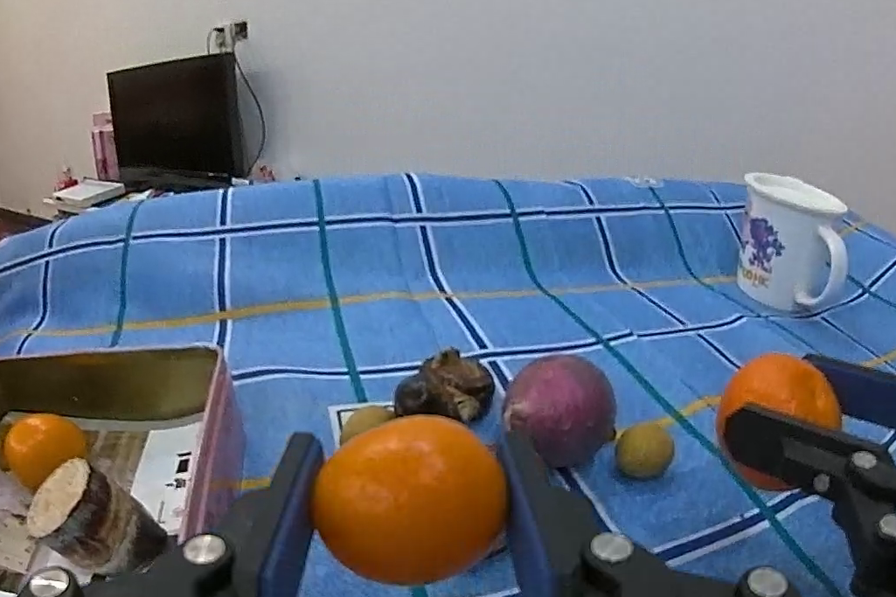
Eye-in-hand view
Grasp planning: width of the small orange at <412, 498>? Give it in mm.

It measures about 38 mm.

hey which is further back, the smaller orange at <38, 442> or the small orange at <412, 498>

Probably the smaller orange.

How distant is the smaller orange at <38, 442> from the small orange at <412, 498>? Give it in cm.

I get 19.4 cm.

